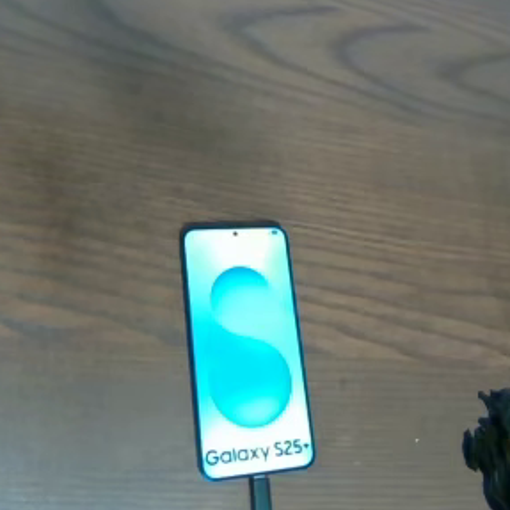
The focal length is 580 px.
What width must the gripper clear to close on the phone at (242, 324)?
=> Best guess: 7.5 centimetres.
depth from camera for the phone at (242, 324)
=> The phone at (242, 324) sits about 37.4 centimetres away.
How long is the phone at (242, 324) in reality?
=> About 15.7 centimetres.
